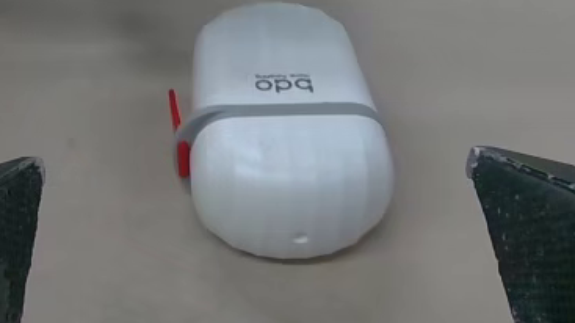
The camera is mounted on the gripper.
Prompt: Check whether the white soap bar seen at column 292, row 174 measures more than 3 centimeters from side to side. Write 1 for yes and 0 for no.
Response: 1

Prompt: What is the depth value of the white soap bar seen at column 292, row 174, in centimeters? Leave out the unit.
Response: 17.5

